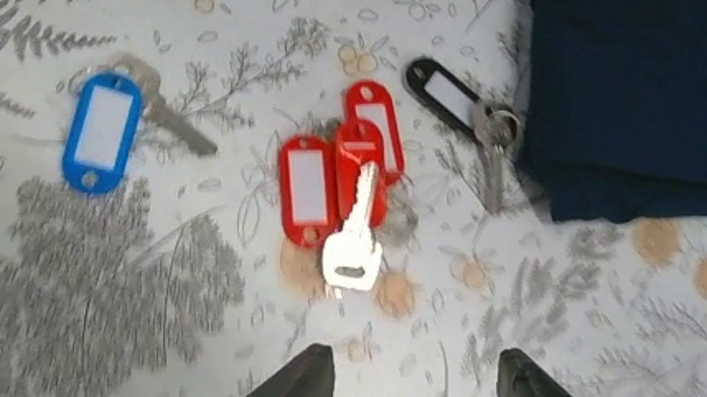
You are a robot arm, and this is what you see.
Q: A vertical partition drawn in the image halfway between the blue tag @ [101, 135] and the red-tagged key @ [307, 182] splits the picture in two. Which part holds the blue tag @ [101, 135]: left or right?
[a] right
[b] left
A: b
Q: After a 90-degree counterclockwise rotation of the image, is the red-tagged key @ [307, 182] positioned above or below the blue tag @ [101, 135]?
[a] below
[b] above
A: b
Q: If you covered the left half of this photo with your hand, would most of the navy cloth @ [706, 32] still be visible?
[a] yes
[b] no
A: a
